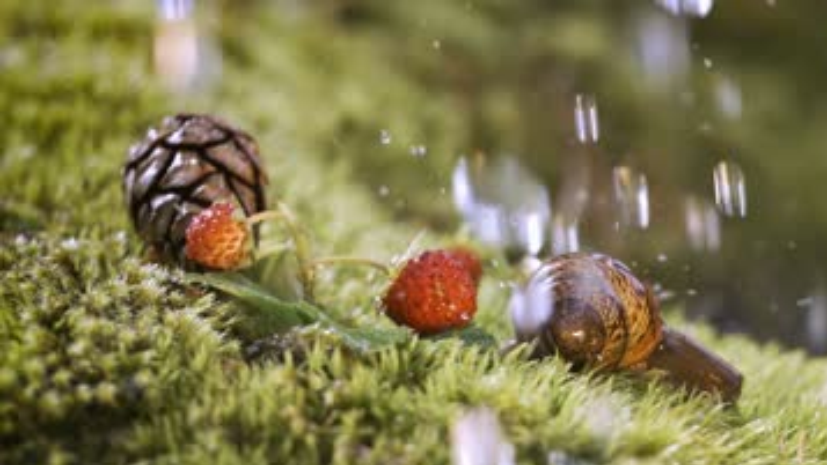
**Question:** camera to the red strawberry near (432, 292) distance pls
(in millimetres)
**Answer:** The red strawberry near (432, 292) sits about 246 millimetres away.

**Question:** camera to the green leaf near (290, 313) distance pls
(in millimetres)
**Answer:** The green leaf near (290, 313) sits about 248 millimetres away.

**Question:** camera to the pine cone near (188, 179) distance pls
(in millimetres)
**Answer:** The pine cone near (188, 179) sits about 266 millimetres away.

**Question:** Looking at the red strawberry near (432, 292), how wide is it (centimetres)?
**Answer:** Maybe 1.4 centimetres.

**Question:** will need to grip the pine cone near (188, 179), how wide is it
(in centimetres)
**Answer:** Somewhere near 2.3 centimetres.

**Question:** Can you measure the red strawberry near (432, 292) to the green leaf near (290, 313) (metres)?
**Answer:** ~0.022 metres

